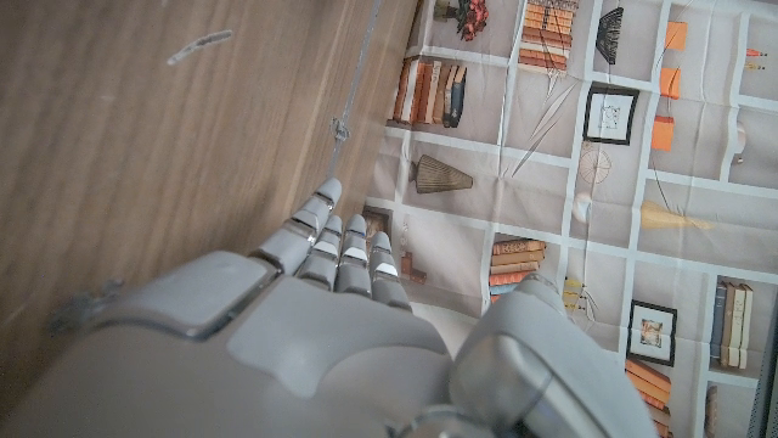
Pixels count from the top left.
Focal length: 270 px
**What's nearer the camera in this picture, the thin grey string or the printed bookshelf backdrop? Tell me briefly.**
I'd say the thin grey string.

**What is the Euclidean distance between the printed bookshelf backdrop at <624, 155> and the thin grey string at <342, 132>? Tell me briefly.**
Best guess: 60.3 cm.

